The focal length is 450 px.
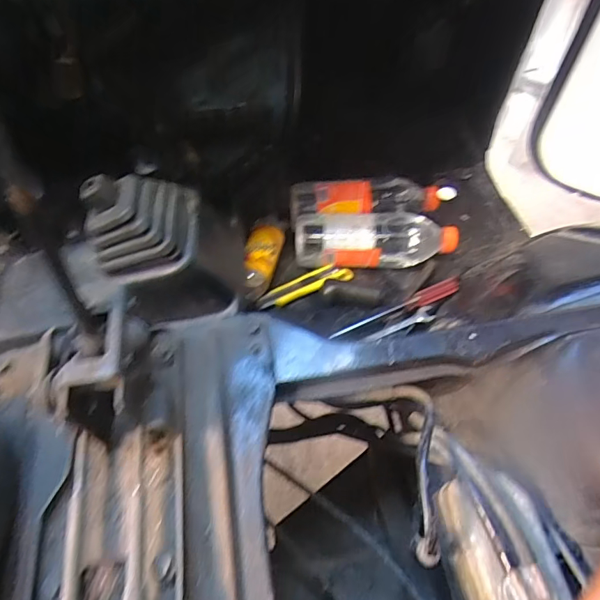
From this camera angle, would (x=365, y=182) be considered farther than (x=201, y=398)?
Yes

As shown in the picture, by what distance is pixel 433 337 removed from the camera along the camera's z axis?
1.384ft

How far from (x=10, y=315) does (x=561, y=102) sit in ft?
3.059

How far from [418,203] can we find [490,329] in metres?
0.394

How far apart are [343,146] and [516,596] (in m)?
0.922

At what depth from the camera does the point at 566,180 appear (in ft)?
2.829

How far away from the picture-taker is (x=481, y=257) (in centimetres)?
74.0

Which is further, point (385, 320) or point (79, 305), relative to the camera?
point (385, 320)

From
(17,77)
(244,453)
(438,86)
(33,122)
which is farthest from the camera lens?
(438,86)

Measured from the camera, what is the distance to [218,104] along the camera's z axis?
66.3cm

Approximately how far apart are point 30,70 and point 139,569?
598 mm

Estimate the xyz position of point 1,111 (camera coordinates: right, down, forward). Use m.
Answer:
(-0.423, -0.267, 0.627)

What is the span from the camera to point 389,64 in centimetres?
81.4

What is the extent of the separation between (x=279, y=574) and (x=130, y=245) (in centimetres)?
48.0

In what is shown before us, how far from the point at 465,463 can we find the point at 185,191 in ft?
1.383

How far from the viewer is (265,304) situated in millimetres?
688

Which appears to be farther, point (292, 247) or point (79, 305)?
point (292, 247)

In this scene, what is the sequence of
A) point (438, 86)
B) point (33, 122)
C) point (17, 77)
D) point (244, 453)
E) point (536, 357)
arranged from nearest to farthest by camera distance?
point (244, 453) < point (536, 357) < point (17, 77) < point (33, 122) < point (438, 86)

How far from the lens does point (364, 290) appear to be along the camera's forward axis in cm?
68.2

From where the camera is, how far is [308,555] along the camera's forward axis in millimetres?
618

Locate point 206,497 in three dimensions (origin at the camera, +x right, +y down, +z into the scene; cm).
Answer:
(-7.1, 15.0, 34.6)

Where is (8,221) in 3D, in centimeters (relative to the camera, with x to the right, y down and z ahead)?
(-47.0, -12.8, 71.8)

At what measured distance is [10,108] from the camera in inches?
24.60
